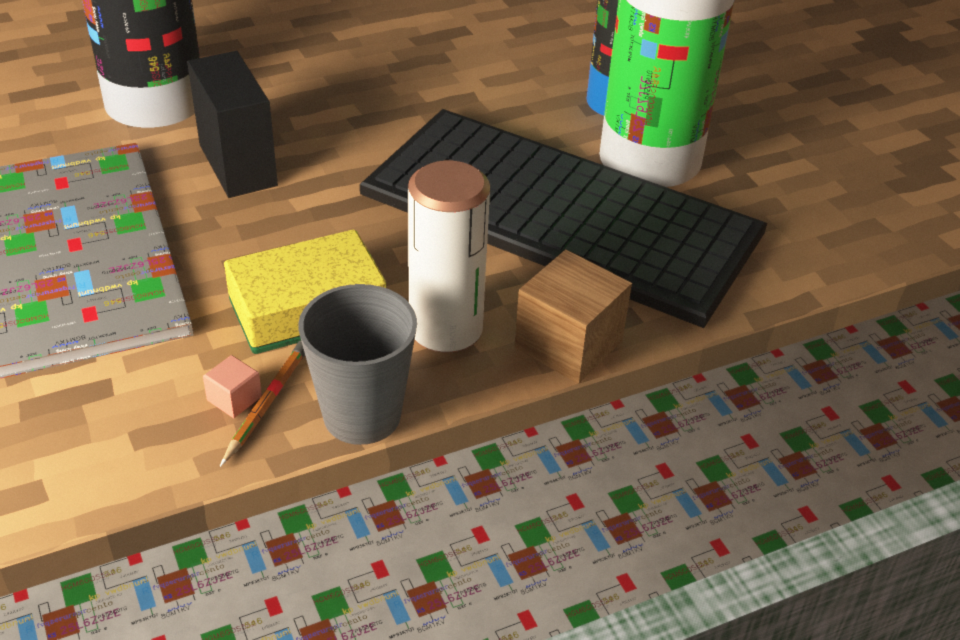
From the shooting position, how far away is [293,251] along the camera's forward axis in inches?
34.36

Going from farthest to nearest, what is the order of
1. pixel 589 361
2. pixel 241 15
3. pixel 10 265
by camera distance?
pixel 241 15
pixel 10 265
pixel 589 361

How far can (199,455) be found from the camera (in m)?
0.779

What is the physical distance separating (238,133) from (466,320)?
25.3 cm

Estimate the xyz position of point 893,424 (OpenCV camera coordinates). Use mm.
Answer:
(724, 183, 2112)

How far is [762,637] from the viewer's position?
0.473 meters

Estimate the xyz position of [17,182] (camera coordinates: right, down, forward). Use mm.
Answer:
(-369, -110, 962)

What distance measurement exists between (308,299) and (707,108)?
1.205 ft

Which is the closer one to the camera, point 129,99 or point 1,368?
point 1,368

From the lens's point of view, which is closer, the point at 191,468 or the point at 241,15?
the point at 191,468

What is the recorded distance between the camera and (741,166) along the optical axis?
3.392ft

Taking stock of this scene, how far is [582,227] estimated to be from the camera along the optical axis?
93.8 centimetres

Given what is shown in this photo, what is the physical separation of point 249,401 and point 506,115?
1.316 feet

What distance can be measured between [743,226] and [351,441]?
364 millimetres

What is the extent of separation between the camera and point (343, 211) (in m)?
0.969

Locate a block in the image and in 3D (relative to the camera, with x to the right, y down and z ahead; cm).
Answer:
(571, 315), at (6.1, -0.3, 80.7)

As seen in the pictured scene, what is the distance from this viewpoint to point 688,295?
2.901 ft

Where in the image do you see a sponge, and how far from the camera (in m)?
(292,283), 0.847 m

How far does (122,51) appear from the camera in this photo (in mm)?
993
